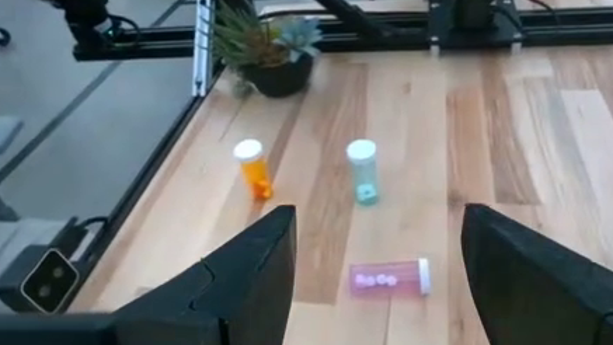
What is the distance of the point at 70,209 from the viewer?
169.1cm

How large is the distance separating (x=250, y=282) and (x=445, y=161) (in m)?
0.419

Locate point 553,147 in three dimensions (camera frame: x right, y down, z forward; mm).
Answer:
(253, -25, 446)

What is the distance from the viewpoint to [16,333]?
3.7cm

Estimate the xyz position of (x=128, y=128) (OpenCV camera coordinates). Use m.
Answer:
(-0.775, -0.196, 2.034)

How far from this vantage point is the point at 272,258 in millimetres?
81

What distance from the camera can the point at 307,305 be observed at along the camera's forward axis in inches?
14.62

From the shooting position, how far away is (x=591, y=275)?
67 mm

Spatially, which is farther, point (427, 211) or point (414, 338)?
point (427, 211)

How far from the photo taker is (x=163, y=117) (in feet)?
6.684

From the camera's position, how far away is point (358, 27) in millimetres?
627

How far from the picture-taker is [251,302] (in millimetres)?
70

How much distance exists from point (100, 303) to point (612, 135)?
517mm

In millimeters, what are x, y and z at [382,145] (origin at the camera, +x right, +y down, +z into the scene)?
(84, -30, 494)

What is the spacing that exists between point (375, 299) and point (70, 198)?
5.429ft

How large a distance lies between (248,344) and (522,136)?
0.467 m

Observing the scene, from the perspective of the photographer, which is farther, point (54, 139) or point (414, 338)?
point (54, 139)

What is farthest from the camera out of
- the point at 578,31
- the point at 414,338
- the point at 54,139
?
the point at 54,139

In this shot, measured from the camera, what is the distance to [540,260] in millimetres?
73

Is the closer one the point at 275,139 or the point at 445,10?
the point at 275,139

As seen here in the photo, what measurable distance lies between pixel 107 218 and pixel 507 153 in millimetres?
414

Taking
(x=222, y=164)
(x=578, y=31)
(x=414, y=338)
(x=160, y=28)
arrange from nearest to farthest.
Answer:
1. (x=414, y=338)
2. (x=222, y=164)
3. (x=578, y=31)
4. (x=160, y=28)

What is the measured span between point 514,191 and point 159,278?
0.334 metres
